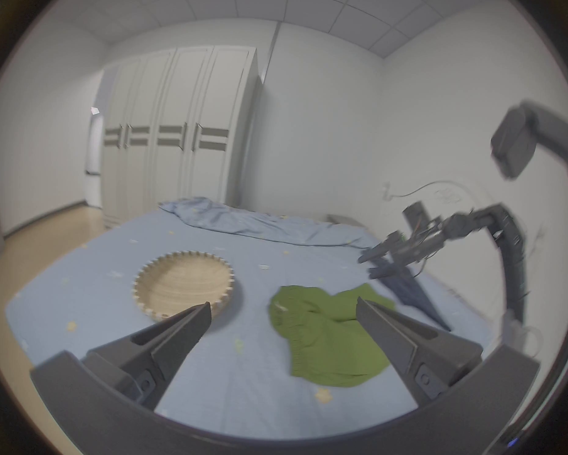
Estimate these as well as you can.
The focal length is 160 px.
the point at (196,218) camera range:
88.6 centimetres
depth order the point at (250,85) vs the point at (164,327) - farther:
the point at (250,85)
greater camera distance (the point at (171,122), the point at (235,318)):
the point at (171,122)
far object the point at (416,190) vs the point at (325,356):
the point at (416,190)
